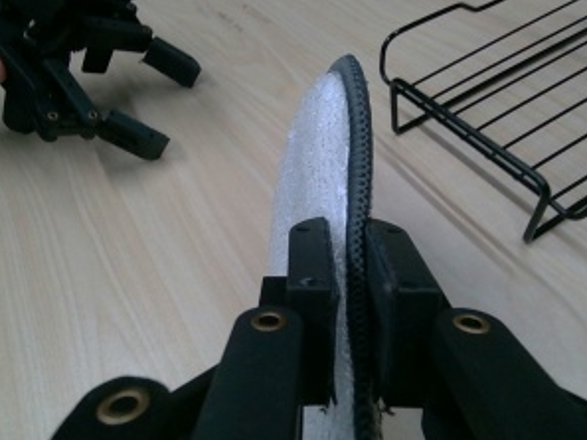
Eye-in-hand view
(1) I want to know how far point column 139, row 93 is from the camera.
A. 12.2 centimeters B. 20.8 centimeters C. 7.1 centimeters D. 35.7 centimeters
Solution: D.
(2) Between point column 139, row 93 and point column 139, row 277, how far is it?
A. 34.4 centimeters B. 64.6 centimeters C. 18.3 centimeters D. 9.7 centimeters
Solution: C.
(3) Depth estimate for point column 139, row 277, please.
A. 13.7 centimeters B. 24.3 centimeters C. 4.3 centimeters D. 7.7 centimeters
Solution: B.
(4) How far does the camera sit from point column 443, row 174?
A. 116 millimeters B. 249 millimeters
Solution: B.
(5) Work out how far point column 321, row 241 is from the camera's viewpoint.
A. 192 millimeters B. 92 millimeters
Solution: B.
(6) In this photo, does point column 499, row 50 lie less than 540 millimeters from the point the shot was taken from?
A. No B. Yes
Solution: B.
